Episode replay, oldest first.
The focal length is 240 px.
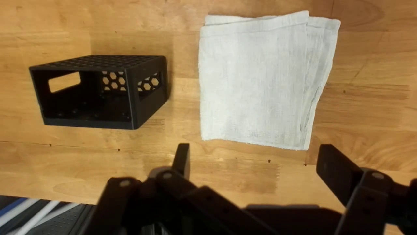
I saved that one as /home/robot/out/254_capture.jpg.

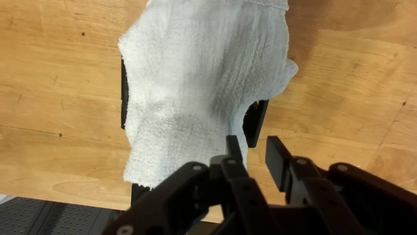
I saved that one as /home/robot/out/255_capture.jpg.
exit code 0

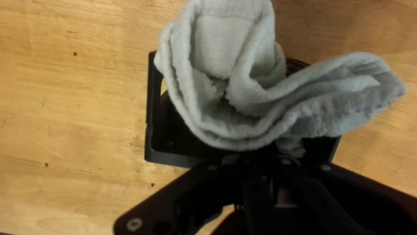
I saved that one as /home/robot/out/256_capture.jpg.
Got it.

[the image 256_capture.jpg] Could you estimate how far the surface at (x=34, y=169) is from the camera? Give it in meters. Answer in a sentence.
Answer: The surface at (x=34, y=169) sits about 0.347 metres away.
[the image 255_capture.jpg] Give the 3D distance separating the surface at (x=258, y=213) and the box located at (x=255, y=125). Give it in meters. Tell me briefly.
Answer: Best guess: 0.154 metres.
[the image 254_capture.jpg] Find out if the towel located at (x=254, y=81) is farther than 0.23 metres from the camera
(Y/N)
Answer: Y
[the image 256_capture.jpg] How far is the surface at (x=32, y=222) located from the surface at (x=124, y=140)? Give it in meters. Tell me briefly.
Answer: Somewhere around 0.227 metres.
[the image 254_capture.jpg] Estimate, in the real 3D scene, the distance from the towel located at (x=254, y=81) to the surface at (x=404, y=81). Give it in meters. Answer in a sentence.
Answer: That's roughly 0.225 metres.
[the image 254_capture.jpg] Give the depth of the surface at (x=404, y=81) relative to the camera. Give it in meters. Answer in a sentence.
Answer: It's roughly 0.365 metres from the lens.
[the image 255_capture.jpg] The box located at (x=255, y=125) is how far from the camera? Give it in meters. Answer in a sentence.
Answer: It's about 0.231 metres away.
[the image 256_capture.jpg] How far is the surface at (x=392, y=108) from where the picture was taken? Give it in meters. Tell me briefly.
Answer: About 0.288 metres from the camera.
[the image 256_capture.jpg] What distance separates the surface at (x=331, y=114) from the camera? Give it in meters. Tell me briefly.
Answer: Estimated at 0.121 metres.
